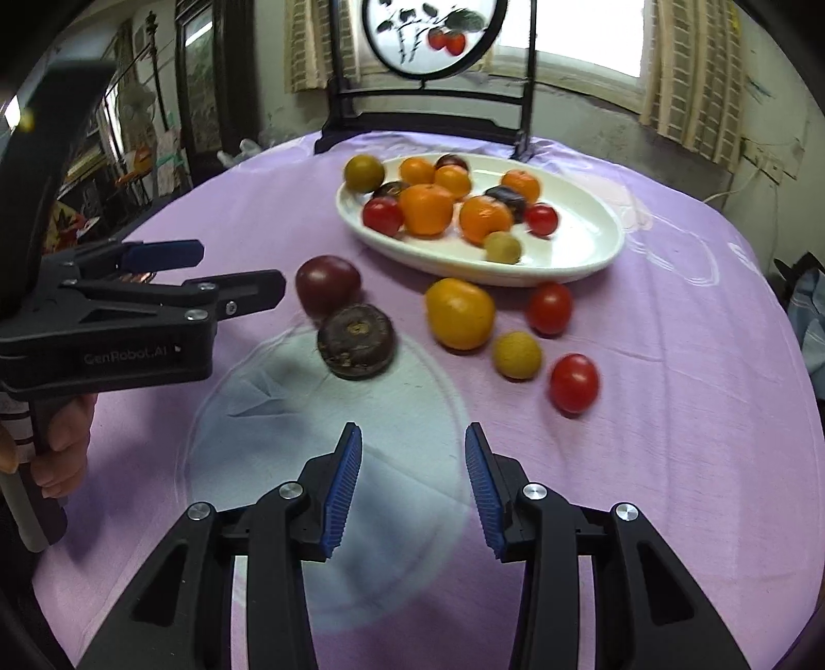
Operator: If someone said the small yellow fruit located at (516, 352) is to the right of the dark fruit located at (328, 282) in this photo, would they be right?
Robot: yes
Operator: The small yellow fruit located at (516, 352) is not as close as the dark fruit located at (328, 282) to which side edge of the photo, right or left?
Robot: left
